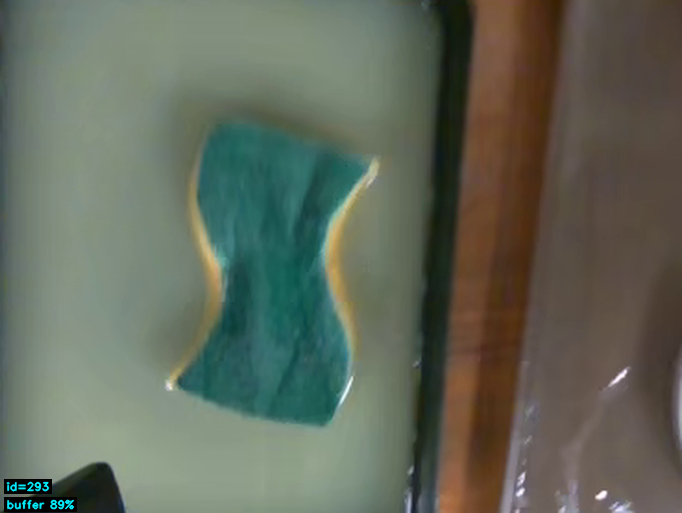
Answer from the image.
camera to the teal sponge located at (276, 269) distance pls ~24.6 centimeters.
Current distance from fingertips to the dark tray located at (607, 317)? ~23.0 centimeters.
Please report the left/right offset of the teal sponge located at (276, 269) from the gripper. 6.1 centimeters left.
